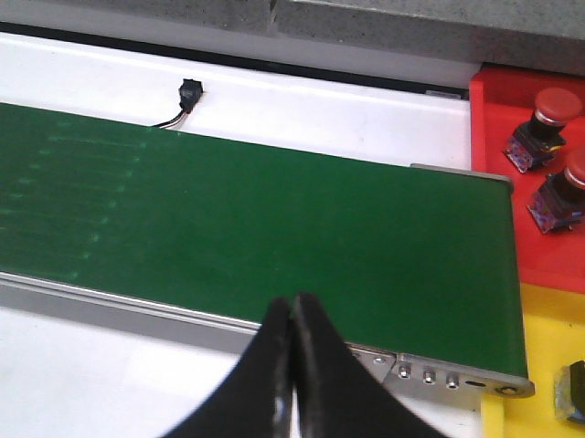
Operator: Determine the axial distance between the fingertips and the red tray at (551, 259).
Robot: 241mm from the fingertips.
Operator: Determine the axial distance between the fingertips and the yellow tray at (553, 312).
Robot: 196mm from the fingertips.
Operator: Determine the axial distance between the fingertips and the red button at (558, 104).
Robot: 290mm from the fingertips.
Operator: I need to center on the red tray at (551, 259). Shift left or right?
Robot: Going by the photo, right.
Operator: Compute the x-y correction (end-effector frame, no approach) needed to point the gripper at the red button at (558, 104).
Robot: Move 227mm to the right and 19mm up.
